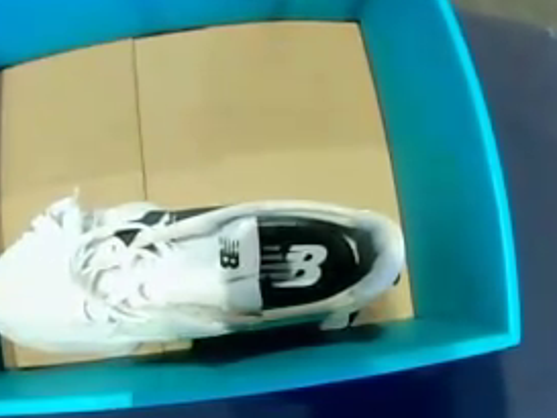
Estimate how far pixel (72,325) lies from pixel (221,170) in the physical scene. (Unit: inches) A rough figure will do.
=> 7 in
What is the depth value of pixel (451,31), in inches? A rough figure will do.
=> 10 in
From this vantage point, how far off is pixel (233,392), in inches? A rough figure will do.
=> 7 in
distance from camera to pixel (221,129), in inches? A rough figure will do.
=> 14 in
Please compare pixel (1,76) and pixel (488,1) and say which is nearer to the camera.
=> pixel (1,76)
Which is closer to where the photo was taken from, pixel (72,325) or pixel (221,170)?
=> pixel (72,325)
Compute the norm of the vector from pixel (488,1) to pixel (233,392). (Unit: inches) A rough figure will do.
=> 21 in
